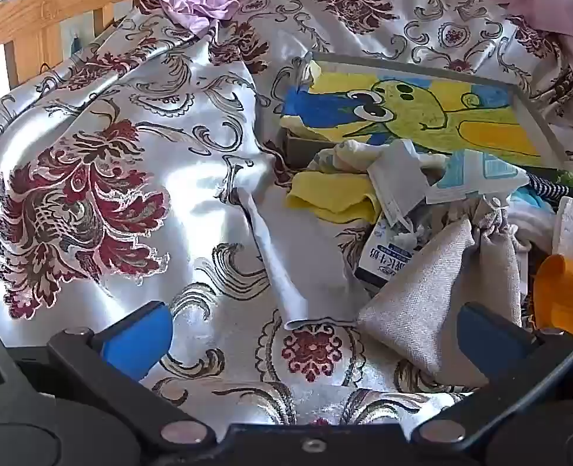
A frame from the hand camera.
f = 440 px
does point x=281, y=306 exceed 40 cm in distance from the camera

nope

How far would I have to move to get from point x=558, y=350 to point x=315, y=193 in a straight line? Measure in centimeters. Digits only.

34.2

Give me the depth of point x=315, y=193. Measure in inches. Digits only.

16.3

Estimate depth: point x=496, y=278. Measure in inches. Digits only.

10.6

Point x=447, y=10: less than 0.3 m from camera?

nope

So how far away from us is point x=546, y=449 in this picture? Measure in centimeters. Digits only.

5.1

